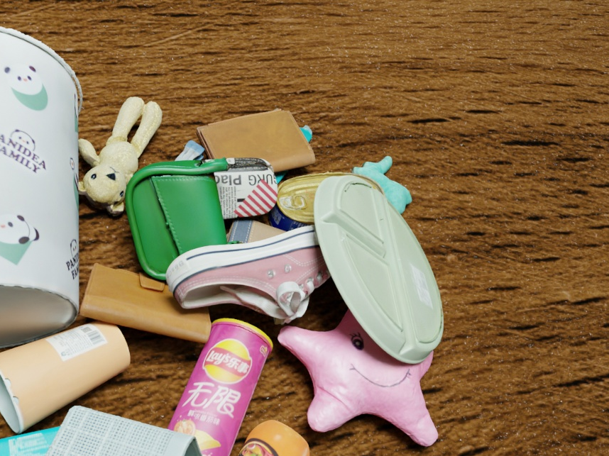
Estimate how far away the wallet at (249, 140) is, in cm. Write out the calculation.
Opposite edges: (206, 155), (303, 135)
Physical size: about 13.0 cm
Size in pixels = sqrt((303 - 206)^2 + (155 - 135)^2) = 99 px
Focal length: about 650 px
Depth = focal length * physical size / size in pixels = 650 * 13.0 / 99 = 85.4 cm
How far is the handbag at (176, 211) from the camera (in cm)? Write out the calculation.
Opposite edges: (163, 161), (163, 280)
Physical size: about 13.1 cm
Size in pixels = 280 - 161 = 119 px
Depth = focal length * physical size / size in pixels = 650 * 13.1 / 119 = 71.6 cm
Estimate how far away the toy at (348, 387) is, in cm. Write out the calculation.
Opposite edges: (290, 352), (432, 353)
Physical size: about 15.8 cm
Size in pixels = sqrt((432 - 290)^2 + (353 - 352)^2) = 142 px
Depth = focal length * physical size / size in pixels = 650 * 15.8 / 142 = 72.3 cm
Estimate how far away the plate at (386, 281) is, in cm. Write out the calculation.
Opposite edges: (331, 176), (424, 359)
Physical size: about 22.9 cm
Size in pixels = sqrt((424 - 331)^2 + (359 - 176)^2) = 205 px
Depth = focal length * physical size / size in pixels = 650 * 22.9 / 205 = 72.6 cm
